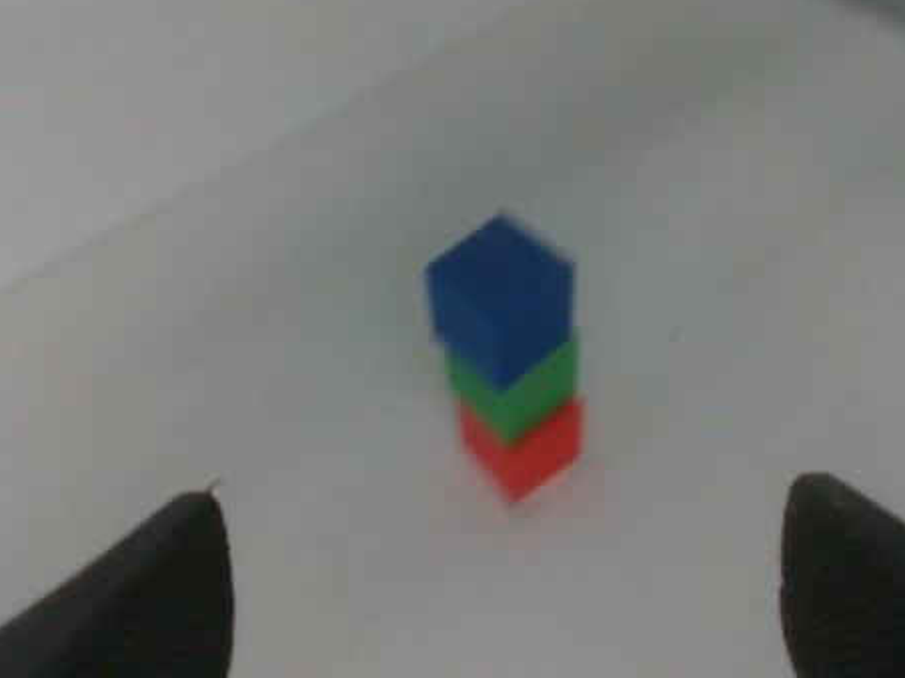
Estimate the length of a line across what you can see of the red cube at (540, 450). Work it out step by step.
Real size ~ 6.0 cm
Opposite edges: (472, 452), (580, 450)
Size in pixels = sqrt((580 - 472)**2 + (452 - 450)**2) = 108 px
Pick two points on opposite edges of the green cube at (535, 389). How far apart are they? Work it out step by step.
Real size ~ 5.8 cm
Opposite edges: (463, 399), (574, 385)
Size in pixels = sqrt((574 - 463)**2 + (399 - 385)**2) = 112 px
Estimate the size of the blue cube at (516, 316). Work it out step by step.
Real size ~ 6.8 cm
Opposite edges: (461, 245), (547, 355)
Size in pixels = sqrt((547 - 461)**2 + (355 - 245)**2) = 140 px
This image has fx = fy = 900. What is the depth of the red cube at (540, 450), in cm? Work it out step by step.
Distance from the camera = focal length * real size / size in pixels = 900 * 6.0 / 108 = 50.0 cm
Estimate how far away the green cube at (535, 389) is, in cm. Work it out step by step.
Distance from the camera = focal length * real size / size in pixels = 900 * 5.8 / 112 = 46.6 cm
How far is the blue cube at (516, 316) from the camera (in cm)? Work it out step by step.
Distance from the camera = focal length * real size / size in pixels = 900 * 6.8 / 140 = 43.7 cm
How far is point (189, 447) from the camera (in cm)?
54.0
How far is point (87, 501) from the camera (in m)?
0.523
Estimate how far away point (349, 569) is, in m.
0.481
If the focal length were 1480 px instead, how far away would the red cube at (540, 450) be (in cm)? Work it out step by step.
Distance from the camera = focal length * real size / size in pixels = 1480 * 6.0 / 108 = 82.2 cm
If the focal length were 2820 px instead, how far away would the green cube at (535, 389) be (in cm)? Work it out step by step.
Distance from the camera = focal length * real size / size in pixels = 2820 * 5.8 / 112 = 146.0 cm
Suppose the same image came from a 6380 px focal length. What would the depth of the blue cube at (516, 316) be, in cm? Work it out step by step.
Distance from the camera = focal length * real size / size in pixels = 6380 * 6.8 / 140 = 309.9 cm
